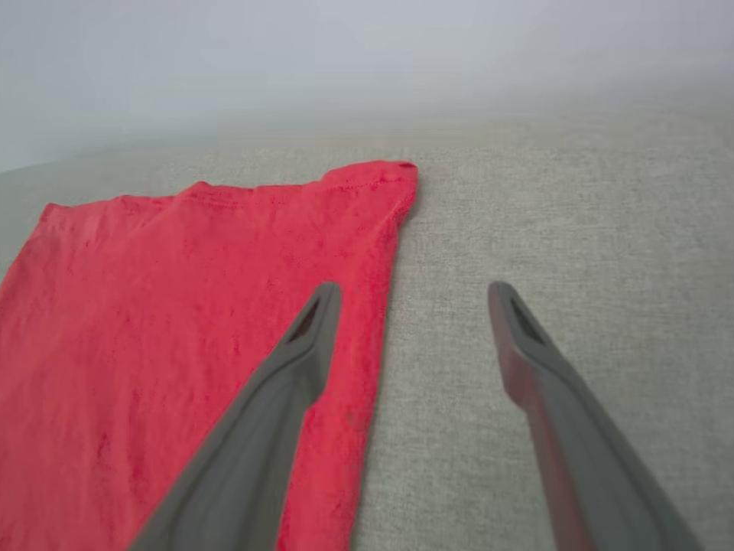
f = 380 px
From where the camera sits, does the spot at pixel <357, 482> lie nearer than the spot at pixel <468, 160>?
yes
what depth is the spot at pixel <586, 154> at
In centimetres, please.
21.7cm
what is distance of the spot at pixel <568, 57> to the camera
In centimetres, please.
32.9cm
I want to know how far the spot at pixel <201, 99> is from the camera. In centimetres, please.
47.7cm
Next, the distance between the spot at pixel <468, 160> and the spot at pixel <371, 218>. In centimetres, please.
7.8cm
How far is the spot at pixel <371, 218> from me, looking through this camera (centimetres)?
23.8cm
